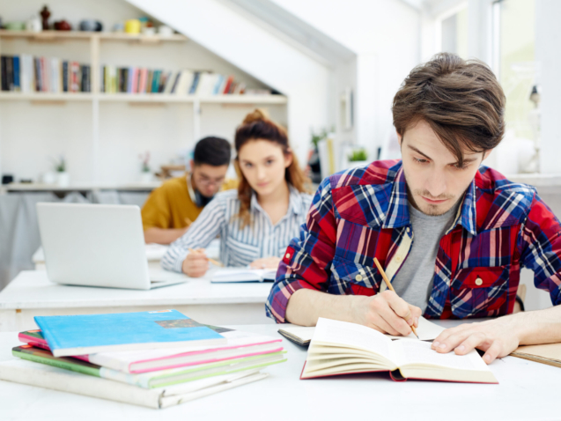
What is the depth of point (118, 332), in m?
0.79
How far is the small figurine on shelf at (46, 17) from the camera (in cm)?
471.1
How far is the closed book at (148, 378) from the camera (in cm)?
77.4
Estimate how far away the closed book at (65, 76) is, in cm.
475.8
